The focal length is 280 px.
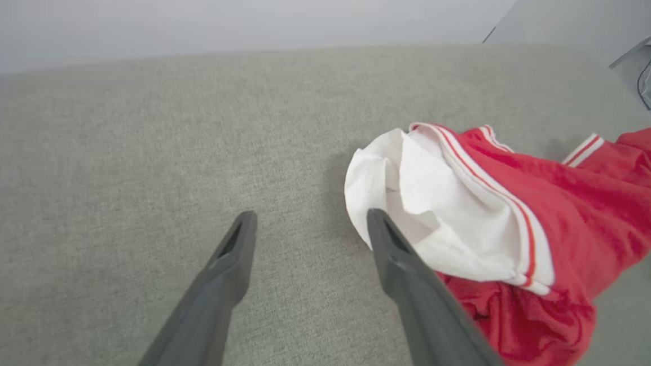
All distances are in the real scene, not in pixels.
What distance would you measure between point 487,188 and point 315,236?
0.128 m

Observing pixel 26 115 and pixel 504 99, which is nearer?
pixel 26 115

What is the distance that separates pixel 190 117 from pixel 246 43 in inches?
8.85

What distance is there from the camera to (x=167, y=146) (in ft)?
0.722

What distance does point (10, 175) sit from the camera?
184mm

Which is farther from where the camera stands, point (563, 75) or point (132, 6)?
point (563, 75)

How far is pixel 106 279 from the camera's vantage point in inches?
6.72

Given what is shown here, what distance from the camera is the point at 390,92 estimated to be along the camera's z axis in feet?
1.009

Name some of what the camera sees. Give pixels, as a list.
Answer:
- garment [575,206]

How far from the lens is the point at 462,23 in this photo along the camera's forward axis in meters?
0.530

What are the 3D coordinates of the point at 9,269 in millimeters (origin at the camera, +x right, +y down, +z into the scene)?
(-204, 57, 161)

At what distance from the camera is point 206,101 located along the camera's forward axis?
0.811ft

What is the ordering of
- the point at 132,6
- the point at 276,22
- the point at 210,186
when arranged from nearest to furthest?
the point at 210,186 < the point at 132,6 < the point at 276,22

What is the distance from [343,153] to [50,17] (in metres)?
0.370

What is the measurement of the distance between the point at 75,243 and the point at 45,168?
2.67 inches

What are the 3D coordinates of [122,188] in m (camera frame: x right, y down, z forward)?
(-0.151, 0.004, 0.197)

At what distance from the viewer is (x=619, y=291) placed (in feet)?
0.934

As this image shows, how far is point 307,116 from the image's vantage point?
264 millimetres
